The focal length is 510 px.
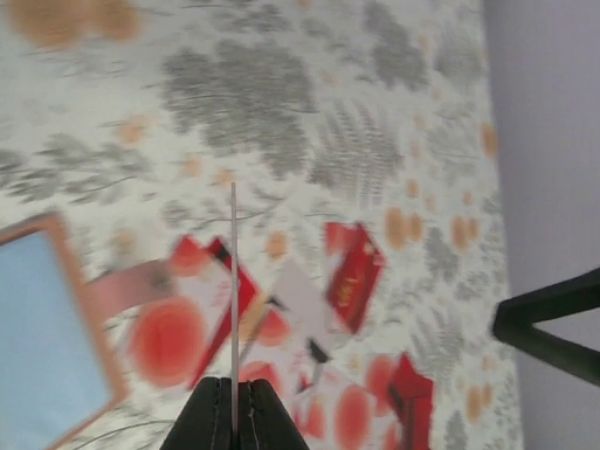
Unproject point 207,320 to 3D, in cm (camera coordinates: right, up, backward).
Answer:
(-5.9, -6.0, -31.3)

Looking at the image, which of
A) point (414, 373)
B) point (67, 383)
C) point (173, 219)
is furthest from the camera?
point (414, 373)

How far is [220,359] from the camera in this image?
1.047ft

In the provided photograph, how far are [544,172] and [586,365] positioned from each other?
61.1 cm

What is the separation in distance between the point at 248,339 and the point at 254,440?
276 millimetres

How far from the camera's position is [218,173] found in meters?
0.331

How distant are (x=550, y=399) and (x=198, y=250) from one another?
0.649 metres

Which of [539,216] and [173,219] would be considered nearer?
[173,219]

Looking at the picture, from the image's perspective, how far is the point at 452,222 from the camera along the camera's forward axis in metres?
0.610

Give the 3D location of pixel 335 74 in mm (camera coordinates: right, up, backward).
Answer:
(29, 131, -448)

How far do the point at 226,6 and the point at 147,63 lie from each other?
0.088 metres

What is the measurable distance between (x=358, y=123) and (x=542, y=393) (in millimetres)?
526

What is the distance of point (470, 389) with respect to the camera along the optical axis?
1.997 feet

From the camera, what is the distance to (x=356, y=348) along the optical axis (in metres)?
0.439

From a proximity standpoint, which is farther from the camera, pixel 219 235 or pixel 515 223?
pixel 515 223

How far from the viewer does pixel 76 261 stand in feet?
0.813

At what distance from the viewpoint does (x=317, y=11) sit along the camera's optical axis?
1.424ft

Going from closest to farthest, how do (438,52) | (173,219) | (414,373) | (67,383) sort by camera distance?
(67,383), (173,219), (414,373), (438,52)

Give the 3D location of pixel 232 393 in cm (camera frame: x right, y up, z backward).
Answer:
(-1.2, -3.0, -8.9)

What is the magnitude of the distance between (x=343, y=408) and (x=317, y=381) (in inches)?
1.67

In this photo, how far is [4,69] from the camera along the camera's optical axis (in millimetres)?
226

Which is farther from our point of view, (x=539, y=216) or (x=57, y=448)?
(x=539, y=216)

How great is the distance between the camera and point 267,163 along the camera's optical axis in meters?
0.370
